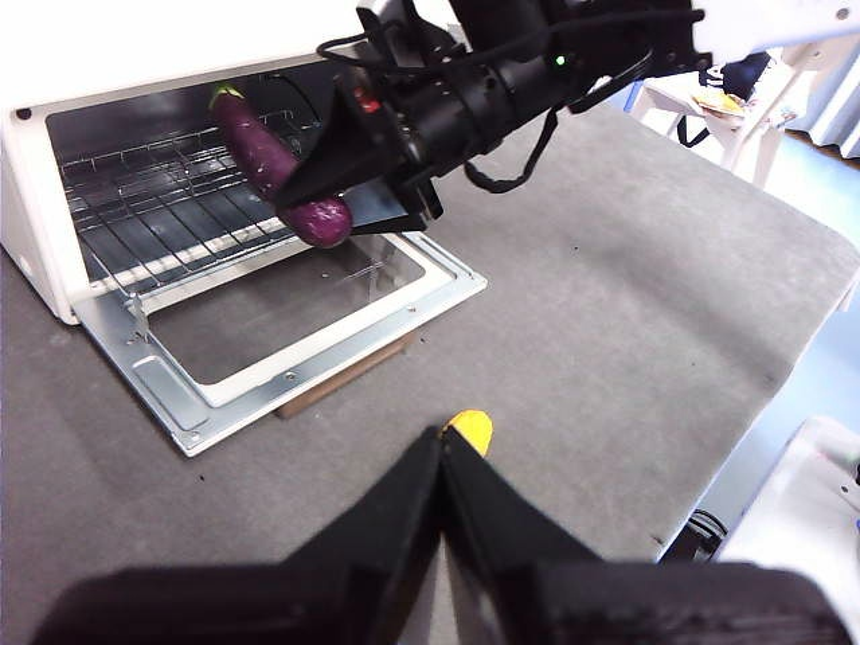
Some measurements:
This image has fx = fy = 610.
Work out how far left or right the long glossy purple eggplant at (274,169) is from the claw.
Left: 11.4 cm.
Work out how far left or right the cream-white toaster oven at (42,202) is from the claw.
Left: 24.8 cm.
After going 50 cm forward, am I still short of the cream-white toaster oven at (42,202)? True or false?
False.
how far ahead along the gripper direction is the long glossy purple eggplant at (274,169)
32.4 cm.
